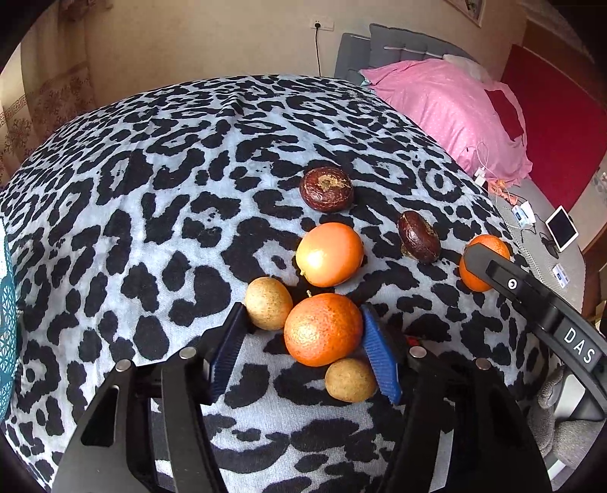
Tell me: the surface at 256,85 or the surface at 184,217, which is nearer the camera?
the surface at 184,217

Tell me: the surface at 154,240 or the surface at 351,116, which is nearer the camera?
the surface at 154,240

Tell me: the surface at 222,431 or the surface at 134,265, which is nearer the camera?
the surface at 222,431

